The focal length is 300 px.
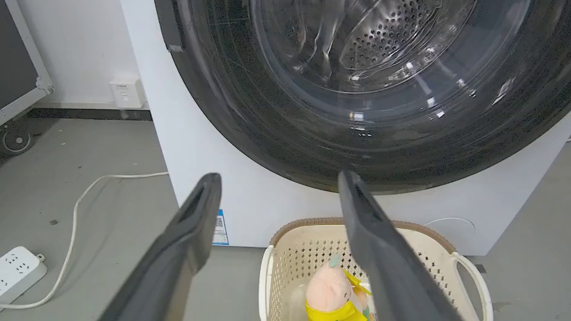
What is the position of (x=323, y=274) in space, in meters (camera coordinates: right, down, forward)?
(0.054, 0.166, 0.426)

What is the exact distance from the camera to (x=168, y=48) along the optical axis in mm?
330

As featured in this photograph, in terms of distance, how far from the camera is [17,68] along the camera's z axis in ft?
2.79

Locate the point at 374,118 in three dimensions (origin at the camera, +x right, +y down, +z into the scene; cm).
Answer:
(12.8, -6.0, 42.8)

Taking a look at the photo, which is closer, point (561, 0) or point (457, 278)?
point (561, 0)

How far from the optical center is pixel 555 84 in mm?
321

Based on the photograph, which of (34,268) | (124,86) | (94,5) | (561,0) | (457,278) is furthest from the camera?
(124,86)

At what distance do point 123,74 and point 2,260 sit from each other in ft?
2.10

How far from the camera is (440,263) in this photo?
475mm

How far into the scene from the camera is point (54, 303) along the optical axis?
1.799ft

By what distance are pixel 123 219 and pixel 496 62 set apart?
790 mm

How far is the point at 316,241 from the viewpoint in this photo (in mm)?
518

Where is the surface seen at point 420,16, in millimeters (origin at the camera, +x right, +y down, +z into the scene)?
(173, -187, 377)

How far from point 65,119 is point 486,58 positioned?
1332 millimetres

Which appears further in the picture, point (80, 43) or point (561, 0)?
point (80, 43)

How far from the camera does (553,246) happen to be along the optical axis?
0.64 metres

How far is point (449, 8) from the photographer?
1.207ft

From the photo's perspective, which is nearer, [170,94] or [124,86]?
[170,94]

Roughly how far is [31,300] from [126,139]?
1.846 feet

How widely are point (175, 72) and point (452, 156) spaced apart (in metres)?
0.38

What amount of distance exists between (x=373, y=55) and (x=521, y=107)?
7.58 inches

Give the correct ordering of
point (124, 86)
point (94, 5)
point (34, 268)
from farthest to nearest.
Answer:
point (124, 86)
point (94, 5)
point (34, 268)

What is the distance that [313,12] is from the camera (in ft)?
1.22
